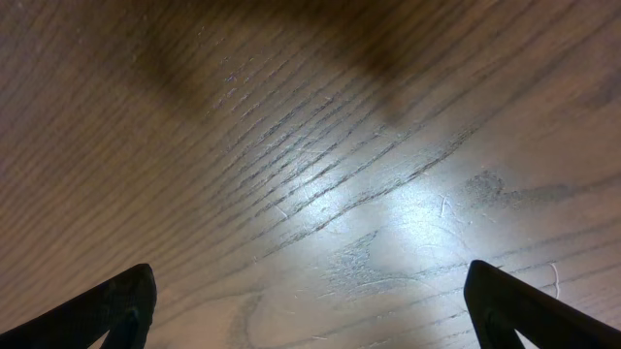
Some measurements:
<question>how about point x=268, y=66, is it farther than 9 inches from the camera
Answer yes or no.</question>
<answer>no</answer>
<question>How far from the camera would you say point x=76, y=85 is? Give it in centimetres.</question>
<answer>12.8 centimetres</answer>
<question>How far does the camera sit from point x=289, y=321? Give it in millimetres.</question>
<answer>185 millimetres</answer>
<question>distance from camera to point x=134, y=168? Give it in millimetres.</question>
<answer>144 millimetres</answer>
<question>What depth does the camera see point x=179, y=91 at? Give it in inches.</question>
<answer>5.0 inches</answer>
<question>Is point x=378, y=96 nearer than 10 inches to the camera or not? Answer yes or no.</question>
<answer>yes</answer>
